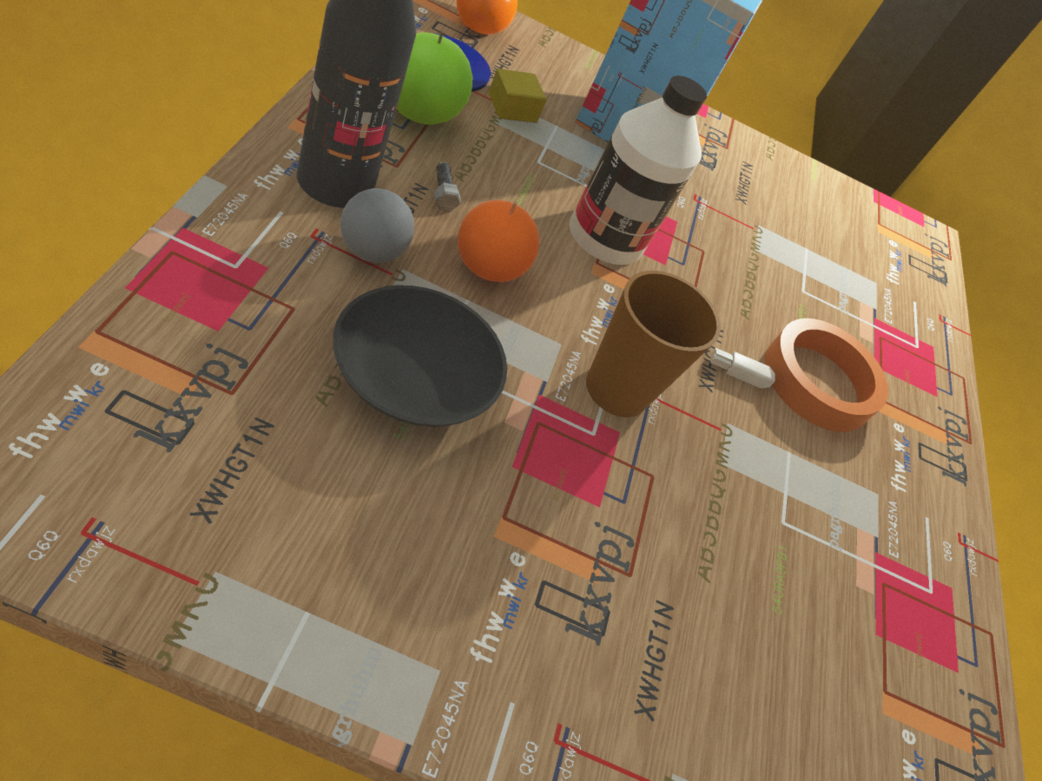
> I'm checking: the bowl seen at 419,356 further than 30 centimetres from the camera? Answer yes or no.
Yes
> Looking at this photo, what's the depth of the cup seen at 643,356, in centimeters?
56.3 centimetres
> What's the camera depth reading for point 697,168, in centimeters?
86.2 centimetres
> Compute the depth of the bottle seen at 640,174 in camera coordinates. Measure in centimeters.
65.7 centimetres
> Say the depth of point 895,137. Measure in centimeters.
203.6 centimetres
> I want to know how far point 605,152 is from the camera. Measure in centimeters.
68.0 centimetres
